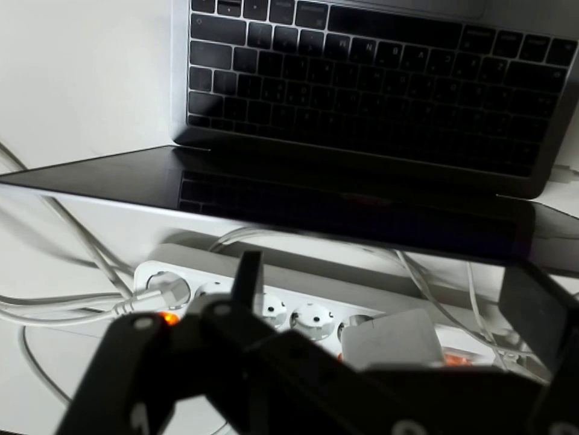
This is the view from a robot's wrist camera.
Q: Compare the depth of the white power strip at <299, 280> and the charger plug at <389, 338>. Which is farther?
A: The white power strip
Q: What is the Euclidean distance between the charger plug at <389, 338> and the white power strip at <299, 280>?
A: Approximately 9.6 centimetres
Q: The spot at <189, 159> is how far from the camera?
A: Approximately 30.6 centimetres
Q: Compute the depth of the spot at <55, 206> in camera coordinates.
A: Approximately 40.7 centimetres
